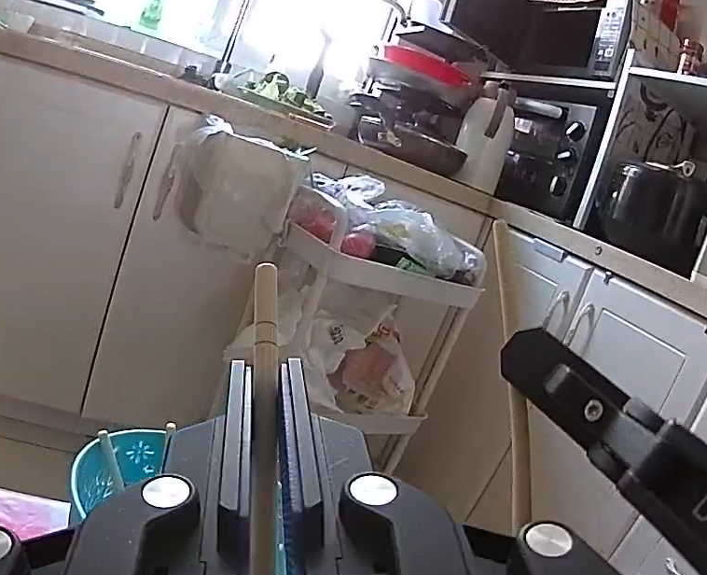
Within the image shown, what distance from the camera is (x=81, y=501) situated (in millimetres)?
245

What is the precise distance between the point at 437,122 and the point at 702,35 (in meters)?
0.878

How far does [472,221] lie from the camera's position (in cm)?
127.6

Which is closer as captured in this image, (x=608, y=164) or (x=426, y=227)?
(x=426, y=227)

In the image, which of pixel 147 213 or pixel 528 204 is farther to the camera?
pixel 528 204

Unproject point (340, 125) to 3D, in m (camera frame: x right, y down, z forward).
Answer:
(-0.027, -0.415, 1.443)

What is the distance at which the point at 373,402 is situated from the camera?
3.650ft

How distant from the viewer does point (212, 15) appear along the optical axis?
4.682 feet

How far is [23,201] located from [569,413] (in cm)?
100.2

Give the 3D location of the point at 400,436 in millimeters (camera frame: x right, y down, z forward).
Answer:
(103, 306, 1158)

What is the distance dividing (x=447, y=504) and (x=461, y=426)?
0.174 metres

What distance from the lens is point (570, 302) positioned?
1.027 metres

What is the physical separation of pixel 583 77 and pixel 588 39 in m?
0.143

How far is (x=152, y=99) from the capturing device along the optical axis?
0.920 metres

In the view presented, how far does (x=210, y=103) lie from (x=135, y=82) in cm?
13.9

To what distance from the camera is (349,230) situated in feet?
2.936

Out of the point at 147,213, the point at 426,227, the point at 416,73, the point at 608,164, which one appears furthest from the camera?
the point at 416,73

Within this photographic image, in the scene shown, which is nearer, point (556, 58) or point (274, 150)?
point (274, 150)

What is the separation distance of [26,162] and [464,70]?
1.124 metres

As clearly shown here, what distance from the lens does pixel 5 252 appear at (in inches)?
35.81

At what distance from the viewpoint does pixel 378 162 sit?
111.7 centimetres

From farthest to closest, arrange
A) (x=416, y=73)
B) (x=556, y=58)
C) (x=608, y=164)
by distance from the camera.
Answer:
(x=556, y=58), (x=416, y=73), (x=608, y=164)

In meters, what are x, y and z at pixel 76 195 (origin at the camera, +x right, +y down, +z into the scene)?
(-0.489, -0.160, 0.928)
